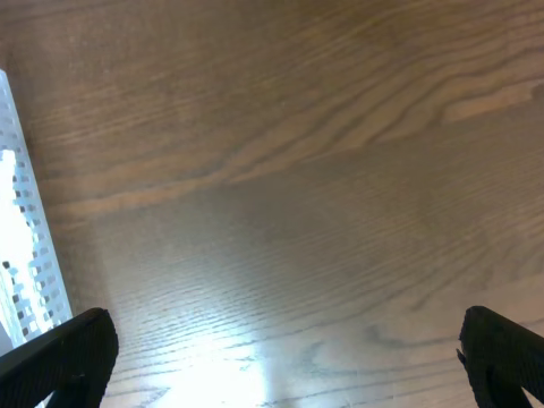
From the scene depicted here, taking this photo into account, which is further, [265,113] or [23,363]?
[265,113]

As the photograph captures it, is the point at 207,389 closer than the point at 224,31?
No

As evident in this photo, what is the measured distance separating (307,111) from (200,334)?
9.70 inches

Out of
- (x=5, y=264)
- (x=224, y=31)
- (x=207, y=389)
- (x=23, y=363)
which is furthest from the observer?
(x=207, y=389)

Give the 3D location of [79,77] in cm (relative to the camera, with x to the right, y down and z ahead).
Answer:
(-18.2, -12.0, 35.0)

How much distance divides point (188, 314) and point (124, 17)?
11.52 inches

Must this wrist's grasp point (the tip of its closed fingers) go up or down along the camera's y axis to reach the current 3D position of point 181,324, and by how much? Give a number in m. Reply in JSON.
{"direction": "down", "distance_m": 0.086}

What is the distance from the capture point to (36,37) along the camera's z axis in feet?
1.136

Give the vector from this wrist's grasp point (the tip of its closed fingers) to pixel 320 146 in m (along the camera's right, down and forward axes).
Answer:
(0.046, -0.091, 0.267)

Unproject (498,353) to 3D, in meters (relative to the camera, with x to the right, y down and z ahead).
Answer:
(0.049, 0.032, 0.078)

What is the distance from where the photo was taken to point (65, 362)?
7.6cm

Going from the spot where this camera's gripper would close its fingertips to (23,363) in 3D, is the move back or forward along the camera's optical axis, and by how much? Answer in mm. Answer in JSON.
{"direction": "back", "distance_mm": 29}

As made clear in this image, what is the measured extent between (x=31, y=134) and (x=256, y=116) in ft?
0.707

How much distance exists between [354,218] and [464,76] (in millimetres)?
180

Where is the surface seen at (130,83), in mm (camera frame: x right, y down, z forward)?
(-134, -115, 352)

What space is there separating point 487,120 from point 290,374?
1.076 ft

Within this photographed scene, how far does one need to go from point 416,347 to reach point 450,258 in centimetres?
9.9

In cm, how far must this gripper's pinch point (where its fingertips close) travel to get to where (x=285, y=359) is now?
30.7

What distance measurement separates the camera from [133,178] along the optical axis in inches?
14.10

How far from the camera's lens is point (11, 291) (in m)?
0.285

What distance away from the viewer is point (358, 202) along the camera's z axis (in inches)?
14.43

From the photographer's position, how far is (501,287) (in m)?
0.377

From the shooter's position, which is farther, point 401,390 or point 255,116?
point 401,390

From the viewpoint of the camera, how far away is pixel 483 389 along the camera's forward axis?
84 millimetres

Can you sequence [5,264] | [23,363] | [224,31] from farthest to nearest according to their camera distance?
[224,31], [5,264], [23,363]

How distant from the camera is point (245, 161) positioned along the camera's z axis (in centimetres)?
36.0

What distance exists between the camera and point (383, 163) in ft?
1.196
